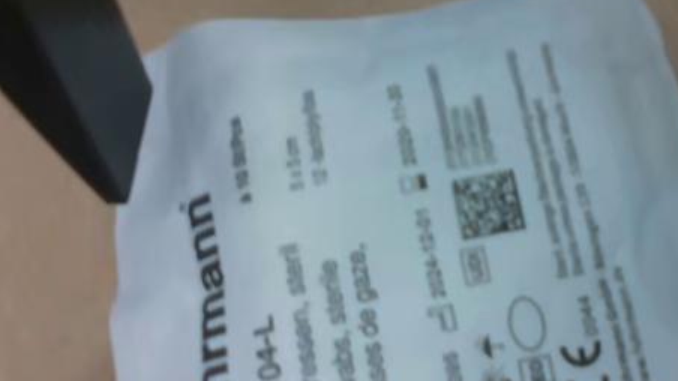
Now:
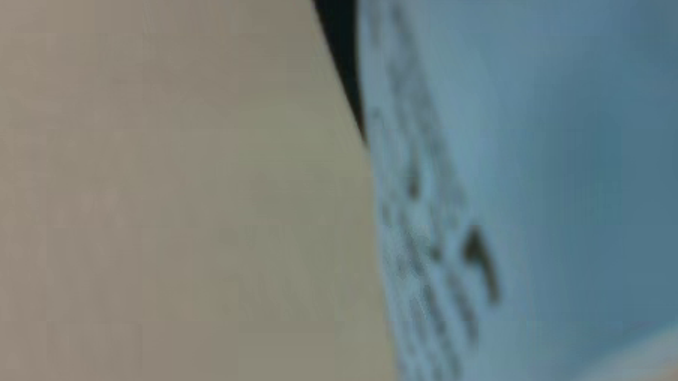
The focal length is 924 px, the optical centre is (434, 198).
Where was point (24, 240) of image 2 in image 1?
out of view
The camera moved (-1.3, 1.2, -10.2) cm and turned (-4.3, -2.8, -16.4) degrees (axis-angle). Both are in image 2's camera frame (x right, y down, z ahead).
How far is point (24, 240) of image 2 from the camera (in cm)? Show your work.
Same point in image 1: out of view, so can't triangulate
Depth by eye ≈ 23.5 cm
